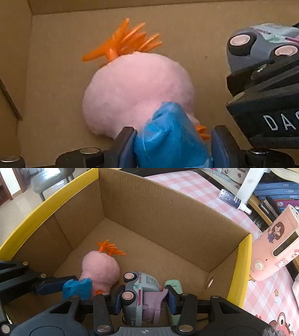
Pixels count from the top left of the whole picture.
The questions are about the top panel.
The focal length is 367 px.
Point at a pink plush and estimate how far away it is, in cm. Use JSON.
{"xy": [137, 95], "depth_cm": 17.5}
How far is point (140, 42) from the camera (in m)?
0.202
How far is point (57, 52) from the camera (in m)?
0.249
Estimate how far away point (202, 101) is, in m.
0.232
